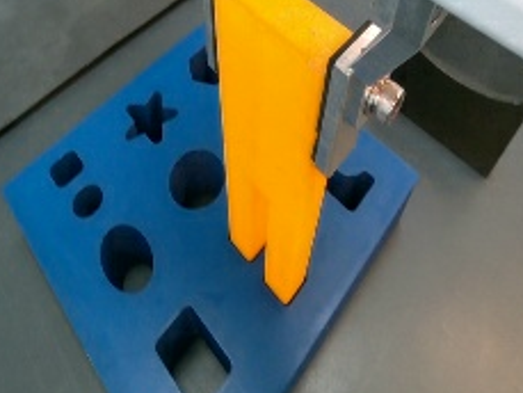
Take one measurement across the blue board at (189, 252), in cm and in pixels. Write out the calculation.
Physical size ≈ 23.5 cm
Edges: (41, 158), (323, 337)
Apparent size = √((323 - 41)² + (337 - 158)²) = 334 px
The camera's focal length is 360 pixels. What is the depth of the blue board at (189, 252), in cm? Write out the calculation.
Distance = focal length · physical size / apparent size = 360 · 23.5 / 334 = 25.3 cm
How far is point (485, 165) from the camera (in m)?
0.316
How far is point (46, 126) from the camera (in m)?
0.367
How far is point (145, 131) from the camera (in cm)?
32.3
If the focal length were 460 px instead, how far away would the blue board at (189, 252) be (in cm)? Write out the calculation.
Distance = focal length · physical size / apparent size = 460 · 23.5 / 334 = 32.4 cm
